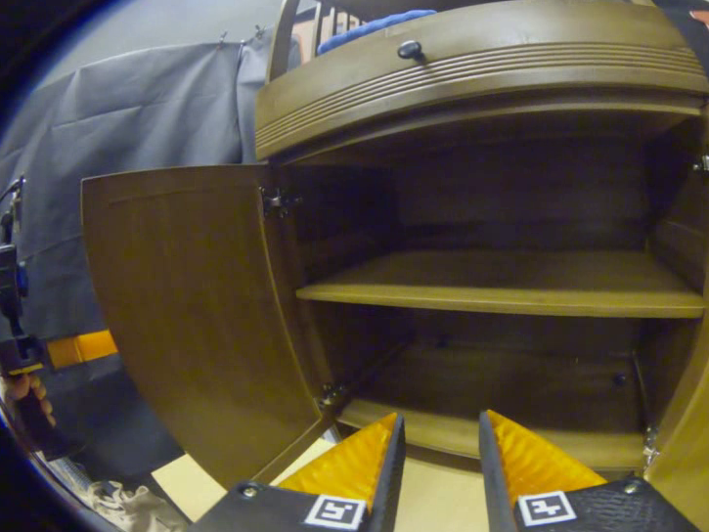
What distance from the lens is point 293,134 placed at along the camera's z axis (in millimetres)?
356

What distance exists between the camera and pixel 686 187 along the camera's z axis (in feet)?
0.562

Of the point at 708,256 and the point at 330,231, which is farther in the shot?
the point at 330,231

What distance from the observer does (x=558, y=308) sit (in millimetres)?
214

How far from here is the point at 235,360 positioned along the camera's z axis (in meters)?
0.357

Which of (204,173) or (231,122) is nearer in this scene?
(204,173)

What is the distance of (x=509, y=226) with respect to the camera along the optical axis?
0.468 m

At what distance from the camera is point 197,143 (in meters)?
0.839

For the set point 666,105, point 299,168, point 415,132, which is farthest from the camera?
point 299,168

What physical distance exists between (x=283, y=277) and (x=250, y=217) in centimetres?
10.2

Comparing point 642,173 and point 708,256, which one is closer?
point 708,256

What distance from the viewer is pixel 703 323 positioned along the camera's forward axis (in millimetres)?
135

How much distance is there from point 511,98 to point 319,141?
0.720 ft

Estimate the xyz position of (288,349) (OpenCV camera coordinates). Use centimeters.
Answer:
(-9.8, 12.9, 42.5)

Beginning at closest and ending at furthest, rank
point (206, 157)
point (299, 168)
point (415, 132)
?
point (415, 132), point (299, 168), point (206, 157)

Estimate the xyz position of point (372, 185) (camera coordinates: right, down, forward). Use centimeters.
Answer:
(2.6, -16.4, 55.2)

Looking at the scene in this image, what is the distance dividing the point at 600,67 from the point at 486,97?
10.7 cm

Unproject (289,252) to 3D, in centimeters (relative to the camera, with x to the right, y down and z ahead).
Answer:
(-9.2, -2.1, 43.9)

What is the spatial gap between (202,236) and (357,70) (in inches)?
10.43

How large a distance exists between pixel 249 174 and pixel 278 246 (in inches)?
4.59

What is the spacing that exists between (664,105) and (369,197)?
1.569 feet

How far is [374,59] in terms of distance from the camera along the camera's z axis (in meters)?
0.275

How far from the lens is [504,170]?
44.3 cm
